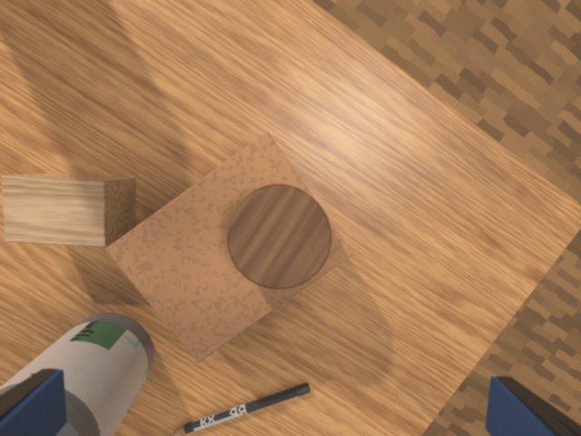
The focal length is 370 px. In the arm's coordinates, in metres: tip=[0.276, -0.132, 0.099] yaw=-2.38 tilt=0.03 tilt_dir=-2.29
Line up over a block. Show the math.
Block: at (68, 208)
Where the gripper would land: (275, 289)
Error right in the picture ≈ -0.116 m
Error up in the picture ≈ 0.030 m
Picture right, in the arm's axes = (cos(yaw), sin(yaw)) = (cos(-2.38), sin(-2.38)) = (-0.724, -0.690)
Picture up, in the arm's axes = (-sin(yaw), cos(yaw)) = (0.690, -0.724)
Move = error right · picture right + error up · picture up = -0.116 · (-0.724, -0.690) + 0.030 · (0.690, -0.724) = (0.105, 0.058) m
Goal = tip + move = (0.276, -0.132) + (0.105, 0.058) = (0.381, -0.074) m
Length of the move = √(0.105² + 0.058²) = 0.120 m
Lined up before moving (within 0.02 m)? 0.120 ≥ 0.02, so no
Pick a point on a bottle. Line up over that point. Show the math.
Bottle: at (96, 371)
Where the gripper would land: (275, 289)
Error right in the picture ≈ -0.097 m
Error up in the picture ≈ -0.058 m
Picture right, in the arm's axes = (cos(yaw), sin(yaw)) = (cos(-2.38), sin(-2.38)) = (-0.724, -0.690)
Picture up, in the arm's axes = (-sin(yaw), cos(yaw)) = (0.690, -0.724)
Move = error right · picture right + error up · picture up = -0.097 · (-0.724, -0.690) + (-0.058) · (0.690, -0.724) = (0.030, 0.109) m
Goal = tip + move = (0.276, -0.132) + (0.030, 0.109) = (0.306, -0.023) m
Length of the move = √(0.030² + 0.109²) = 0.113 m
Lined up before moving (within 0.02 m)? 0.113 ≥ 0.02, so no
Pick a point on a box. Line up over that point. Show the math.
Box: at (199, 258)
Where the gripper would land: (275, 289)
Error right in the picture ≈ -0.041 m
Error up in the picture ≈ 0.008 m
Picture right, in the arm's axes = (cos(yaw), sin(yaw)) = (cos(-2.38), sin(-2.38)) = (-0.724, -0.690)
Picture up, in the arm's axes = (-sin(yaw), cos(yaw)) = (0.690, -0.724)
Move = error right · picture right + error up · picture up = -0.041 · (-0.724, -0.690) + 0.008 · (0.690, -0.724) = (0.035, 0.022) m
Goal = tip + move = (0.276, -0.132) + (0.035, 0.022) = (0.311, -0.110) m
Length of the move = √(0.035² + 0.022²) = 0.041 m
Lined up before moving (within 0.02 m)? 0.041 ≥ 0.02, so no
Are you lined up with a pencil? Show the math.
Pencil: at (244, 409)
Where the gripper would land: (275, 289)
Error right in the picture ≈ -0.020 m
Error up in the picture ≈ -0.122 m
Picture right, in the arm's axes = (cos(yaw), sin(yaw)) = (cos(-2.38), sin(-2.38)) = (-0.724, -0.690)
Picture up, in the arm's axes = (-sin(yaw), cos(yaw)) = (0.690, -0.724)
Move = error right · picture right + error up · picture up = -0.020 · (-0.724, -0.690) + (-0.122) · (0.690, -0.724) = (-0.070, 0.102) m
Goal = tip + move = (0.276, -0.132) + (-0.070, 0.102) = (0.206, -0.030) m
Length of the move = √((-0.070)² + 0.102²) = 0.124 m
Lined up (within 0.02 m)? 0.124 ≥ 0.02, so no
